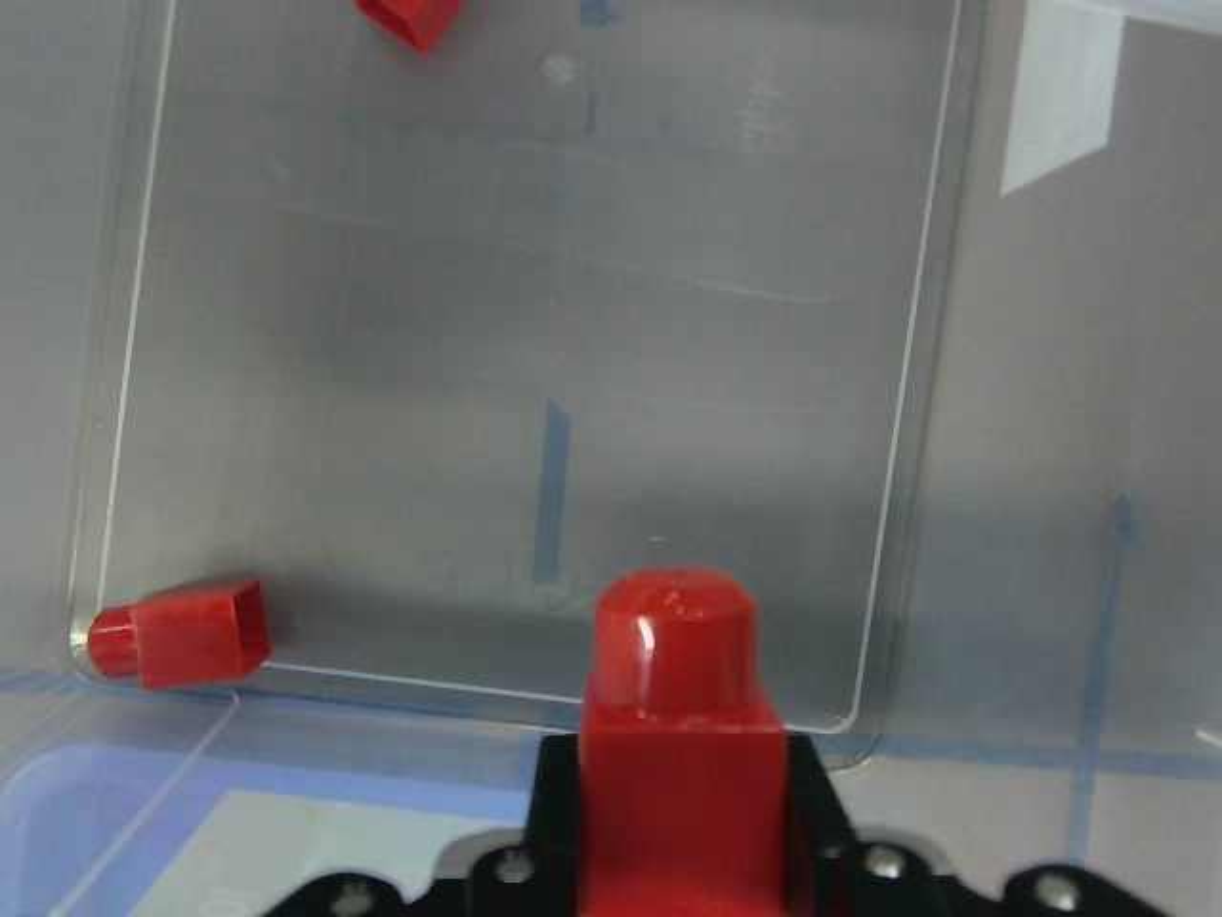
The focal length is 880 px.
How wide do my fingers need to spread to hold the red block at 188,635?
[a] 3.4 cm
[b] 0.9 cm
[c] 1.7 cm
a
